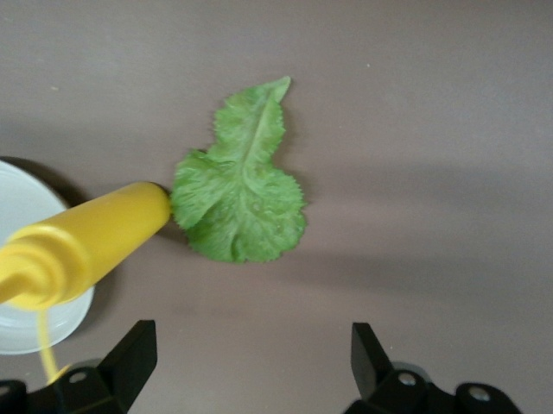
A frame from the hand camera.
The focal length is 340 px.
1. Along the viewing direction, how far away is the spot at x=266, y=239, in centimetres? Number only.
30.7
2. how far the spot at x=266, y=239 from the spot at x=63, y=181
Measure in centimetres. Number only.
19.6
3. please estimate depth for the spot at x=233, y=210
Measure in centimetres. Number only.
29.6
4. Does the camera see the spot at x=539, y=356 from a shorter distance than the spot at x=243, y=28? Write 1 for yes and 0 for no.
0
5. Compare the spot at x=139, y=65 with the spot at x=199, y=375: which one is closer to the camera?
spot at x=139, y=65
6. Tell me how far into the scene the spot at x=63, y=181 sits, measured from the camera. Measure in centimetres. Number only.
30.8
